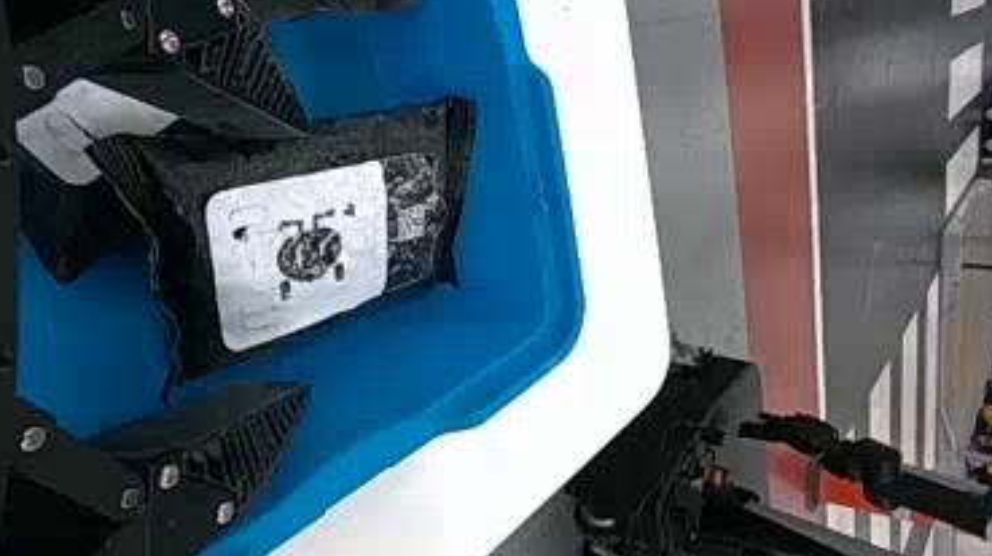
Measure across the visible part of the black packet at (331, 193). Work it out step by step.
Real size ≈ 12.5 cm
Opposite edges: (151, 258), (472, 143)
Size in pixels = sqrt((472 - 151)^2 + (258 - 143)^2) = 341 px
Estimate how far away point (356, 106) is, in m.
0.25
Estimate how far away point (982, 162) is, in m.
6.16
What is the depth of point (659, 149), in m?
1.79
